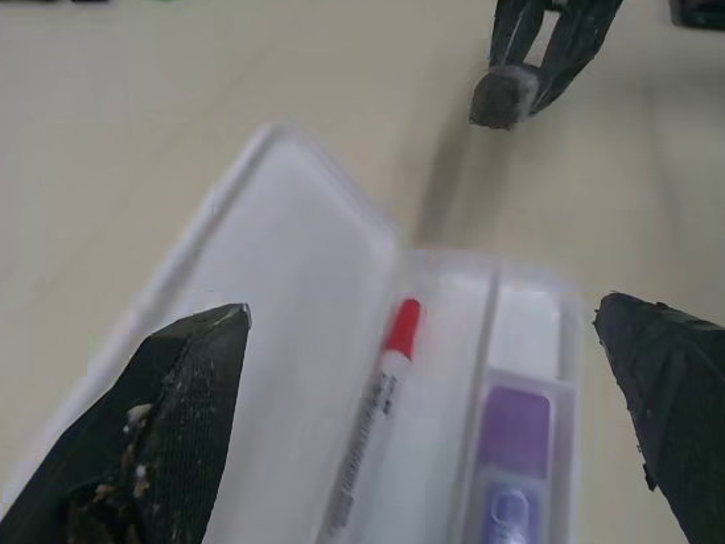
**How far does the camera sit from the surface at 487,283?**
In camera coordinates, the surface at 487,283 has a depth of 28.3 centimeters.

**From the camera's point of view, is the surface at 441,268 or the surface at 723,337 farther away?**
Comparing how far the surface at 723,337 and the surface at 441,268 are from the camera, the farther is the surface at 441,268.

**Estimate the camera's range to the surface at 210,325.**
The surface at 210,325 has a depth from the camera of 8.6 centimeters.

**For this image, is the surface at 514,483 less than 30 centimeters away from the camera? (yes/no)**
Yes

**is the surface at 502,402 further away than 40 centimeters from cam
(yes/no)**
No

